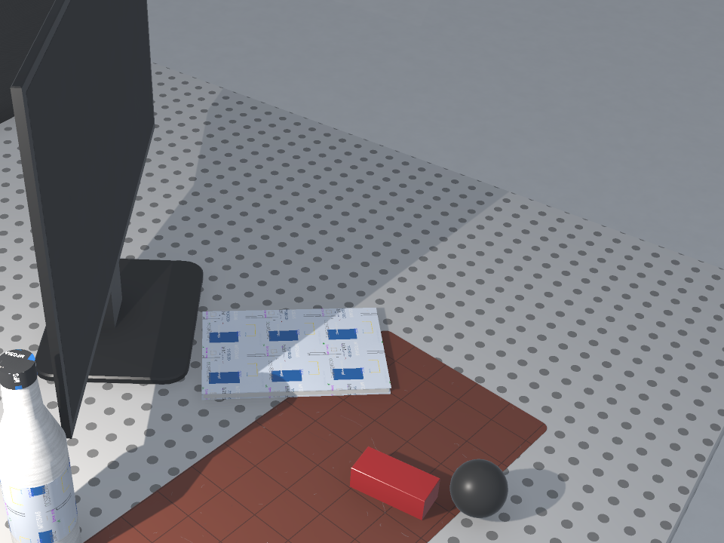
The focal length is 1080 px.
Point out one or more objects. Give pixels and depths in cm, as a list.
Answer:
- ball [479,488]: 102.9 cm
- book [292,354]: 122.8 cm

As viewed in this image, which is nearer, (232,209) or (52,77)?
(52,77)

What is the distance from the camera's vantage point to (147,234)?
4.639 ft

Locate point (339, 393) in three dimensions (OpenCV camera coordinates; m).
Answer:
(-0.025, 0.134, 1.191)

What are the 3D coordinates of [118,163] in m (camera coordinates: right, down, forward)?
(-0.264, -0.118, 1.175)

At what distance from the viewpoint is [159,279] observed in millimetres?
1323

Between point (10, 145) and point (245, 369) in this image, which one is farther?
point (10, 145)

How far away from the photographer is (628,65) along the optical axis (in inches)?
160.45

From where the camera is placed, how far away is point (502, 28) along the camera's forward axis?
4.277 metres

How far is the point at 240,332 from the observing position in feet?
4.110

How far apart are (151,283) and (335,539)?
438mm

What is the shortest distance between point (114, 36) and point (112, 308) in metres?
0.305

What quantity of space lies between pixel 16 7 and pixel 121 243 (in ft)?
1.788

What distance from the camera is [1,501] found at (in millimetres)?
1045

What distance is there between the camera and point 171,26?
4112 millimetres

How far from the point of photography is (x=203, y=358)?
1213 mm

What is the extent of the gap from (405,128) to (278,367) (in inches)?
96.79

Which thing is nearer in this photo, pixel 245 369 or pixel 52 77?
pixel 52 77
